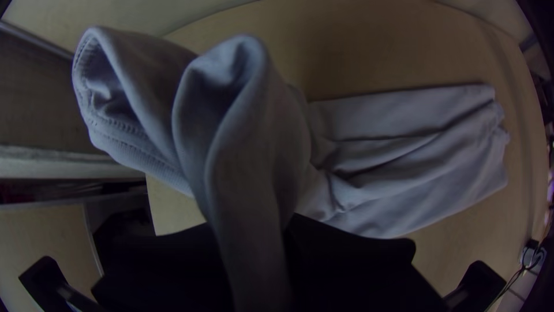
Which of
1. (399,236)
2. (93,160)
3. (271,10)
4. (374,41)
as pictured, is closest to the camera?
(399,236)

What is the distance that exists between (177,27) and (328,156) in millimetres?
372

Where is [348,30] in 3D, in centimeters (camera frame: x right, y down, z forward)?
(12.9, -19.6, 24.1)

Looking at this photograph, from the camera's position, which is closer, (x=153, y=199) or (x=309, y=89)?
(x=309, y=89)

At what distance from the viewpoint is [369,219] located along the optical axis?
0.722 feet

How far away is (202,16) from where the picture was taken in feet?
0.98

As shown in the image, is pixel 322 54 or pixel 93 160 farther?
pixel 93 160

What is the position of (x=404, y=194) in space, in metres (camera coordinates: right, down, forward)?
(0.183, 0.047, 0.210)

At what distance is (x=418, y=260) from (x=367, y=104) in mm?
239

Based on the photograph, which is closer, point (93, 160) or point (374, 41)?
point (374, 41)

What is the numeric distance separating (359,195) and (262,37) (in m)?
0.26

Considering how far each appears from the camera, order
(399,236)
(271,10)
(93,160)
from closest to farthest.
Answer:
(399,236) < (271,10) < (93,160)

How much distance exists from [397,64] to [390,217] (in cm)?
21.9

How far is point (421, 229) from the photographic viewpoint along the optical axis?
0.20 metres

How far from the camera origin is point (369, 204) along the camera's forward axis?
0.721 feet

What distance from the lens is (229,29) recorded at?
0.915ft

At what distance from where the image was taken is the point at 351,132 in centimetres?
23.2

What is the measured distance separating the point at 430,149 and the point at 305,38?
0.789 feet

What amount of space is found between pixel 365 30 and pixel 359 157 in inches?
8.06

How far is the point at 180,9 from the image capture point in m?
0.27

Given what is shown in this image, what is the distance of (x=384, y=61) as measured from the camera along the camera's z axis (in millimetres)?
228

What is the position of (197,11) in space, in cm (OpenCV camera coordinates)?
(-12.6, -27.6, 28.5)

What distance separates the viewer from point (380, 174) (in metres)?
0.22
